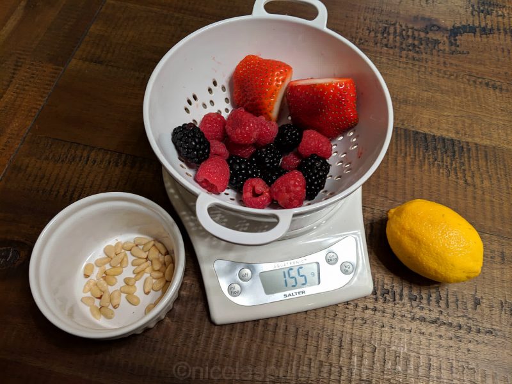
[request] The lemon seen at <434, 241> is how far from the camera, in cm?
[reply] roughly 40.2 cm
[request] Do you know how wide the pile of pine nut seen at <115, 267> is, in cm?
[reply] roughly 7.8 cm
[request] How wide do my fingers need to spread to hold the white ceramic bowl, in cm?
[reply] roughly 11.8 cm
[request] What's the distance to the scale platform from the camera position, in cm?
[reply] roughly 42.0 cm
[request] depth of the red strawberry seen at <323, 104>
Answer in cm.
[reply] roughly 41.9 cm
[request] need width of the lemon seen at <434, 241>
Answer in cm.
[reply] roughly 5.2 cm
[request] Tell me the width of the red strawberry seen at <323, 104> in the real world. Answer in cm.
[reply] roughly 5.4 cm
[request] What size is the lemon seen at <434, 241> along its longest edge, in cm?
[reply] roughly 7.9 cm
